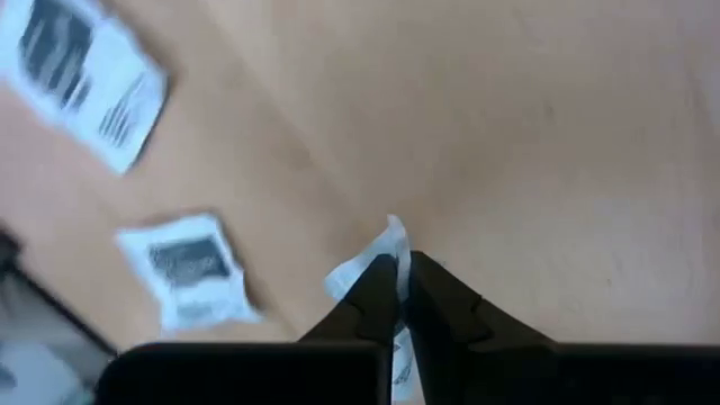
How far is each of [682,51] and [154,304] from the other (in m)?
0.226

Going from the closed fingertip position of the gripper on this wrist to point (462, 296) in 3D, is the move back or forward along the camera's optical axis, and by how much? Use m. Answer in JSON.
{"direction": "back", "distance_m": 0.035}

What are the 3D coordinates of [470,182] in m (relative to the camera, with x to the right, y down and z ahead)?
(0.032, -0.007, 0.108)

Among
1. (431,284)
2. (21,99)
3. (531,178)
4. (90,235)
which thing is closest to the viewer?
(431,284)

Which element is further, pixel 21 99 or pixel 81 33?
pixel 21 99

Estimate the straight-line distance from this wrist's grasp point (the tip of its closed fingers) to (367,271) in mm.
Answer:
23

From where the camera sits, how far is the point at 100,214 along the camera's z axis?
16.3 centimetres

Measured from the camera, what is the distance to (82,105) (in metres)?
0.131

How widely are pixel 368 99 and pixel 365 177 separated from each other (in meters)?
0.025

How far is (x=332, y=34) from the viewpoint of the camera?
3.83 inches

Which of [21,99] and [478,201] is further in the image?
[21,99]

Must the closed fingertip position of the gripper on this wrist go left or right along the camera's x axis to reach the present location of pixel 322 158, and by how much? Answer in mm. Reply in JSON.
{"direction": "left", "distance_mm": 23}

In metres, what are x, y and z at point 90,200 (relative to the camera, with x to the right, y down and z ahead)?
(-0.121, -0.002, 0.160)

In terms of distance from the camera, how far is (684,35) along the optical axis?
7.8 centimetres

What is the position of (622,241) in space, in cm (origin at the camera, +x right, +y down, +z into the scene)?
(7.6, 1.0, 10.4)

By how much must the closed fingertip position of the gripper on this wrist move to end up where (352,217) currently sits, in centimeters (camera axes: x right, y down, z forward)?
(-1.4, -1.4, 1.7)

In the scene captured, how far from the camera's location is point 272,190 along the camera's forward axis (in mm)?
129

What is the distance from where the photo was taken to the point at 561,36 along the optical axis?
0.084 metres

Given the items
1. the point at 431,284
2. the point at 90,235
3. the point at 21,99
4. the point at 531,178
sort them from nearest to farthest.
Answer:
the point at 431,284 < the point at 531,178 < the point at 21,99 < the point at 90,235

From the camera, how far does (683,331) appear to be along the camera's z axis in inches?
4.46

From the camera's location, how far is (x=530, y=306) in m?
0.124

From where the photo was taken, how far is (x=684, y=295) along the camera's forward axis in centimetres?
10.7

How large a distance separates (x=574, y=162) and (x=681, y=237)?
37mm

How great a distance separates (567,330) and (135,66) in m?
0.170

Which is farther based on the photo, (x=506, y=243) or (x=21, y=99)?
(x=21, y=99)

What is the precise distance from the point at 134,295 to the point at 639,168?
221 millimetres
